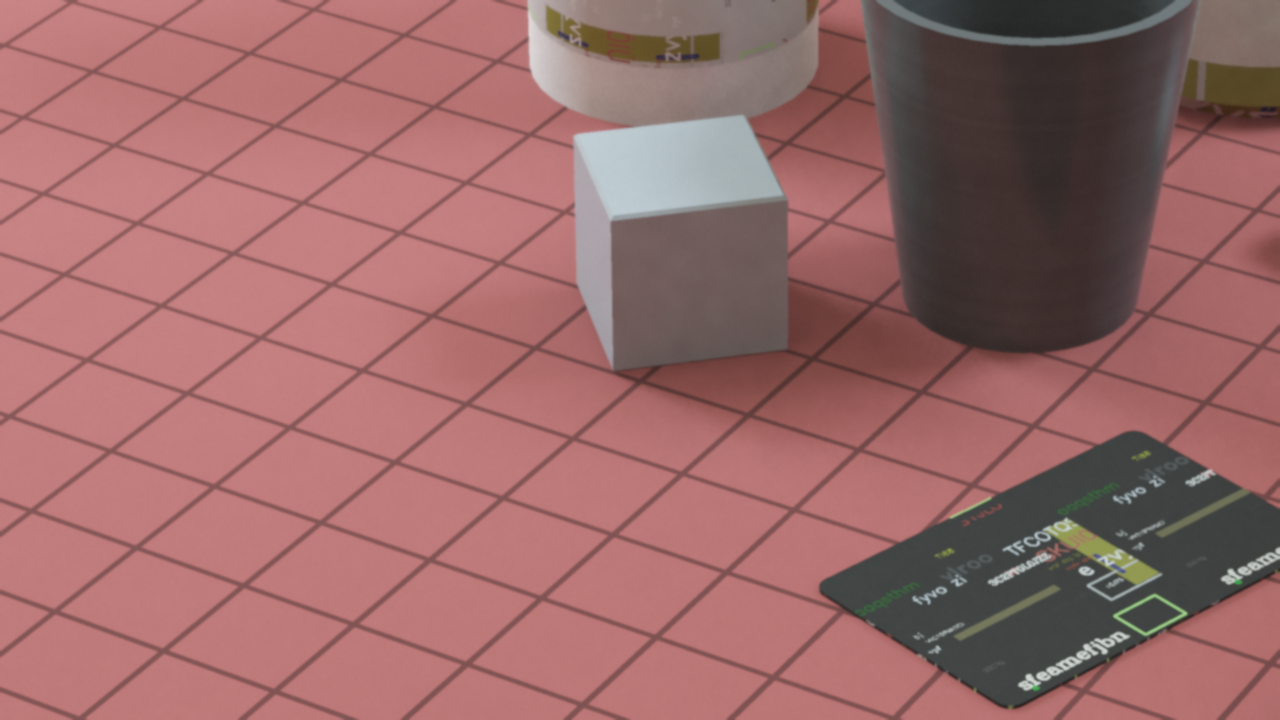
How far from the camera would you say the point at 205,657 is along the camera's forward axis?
0.905 metres

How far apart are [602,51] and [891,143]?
0.110 m

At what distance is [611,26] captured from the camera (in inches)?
42.10

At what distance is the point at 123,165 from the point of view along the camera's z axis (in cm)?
106.8

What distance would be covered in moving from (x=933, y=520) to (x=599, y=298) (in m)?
0.095

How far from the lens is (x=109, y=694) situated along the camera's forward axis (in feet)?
2.937

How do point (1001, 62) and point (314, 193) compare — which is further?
point (314, 193)

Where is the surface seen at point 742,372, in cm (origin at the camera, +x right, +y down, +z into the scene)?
(2.1, 0.3, 99.0)

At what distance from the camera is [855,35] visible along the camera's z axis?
3.663ft

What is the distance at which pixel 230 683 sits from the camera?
898mm

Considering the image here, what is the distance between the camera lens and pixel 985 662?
89.9 centimetres

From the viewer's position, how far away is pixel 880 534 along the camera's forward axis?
938 millimetres

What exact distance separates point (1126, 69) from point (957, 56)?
3.4 cm

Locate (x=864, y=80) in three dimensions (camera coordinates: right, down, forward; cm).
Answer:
(5.1, -6.3, 109.8)

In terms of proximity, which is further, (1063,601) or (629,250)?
(629,250)

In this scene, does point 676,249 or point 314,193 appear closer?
point 676,249

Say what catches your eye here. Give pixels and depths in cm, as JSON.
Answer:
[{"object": "cube", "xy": [681, 242], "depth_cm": 97.7}]

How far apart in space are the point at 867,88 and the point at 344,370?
164mm
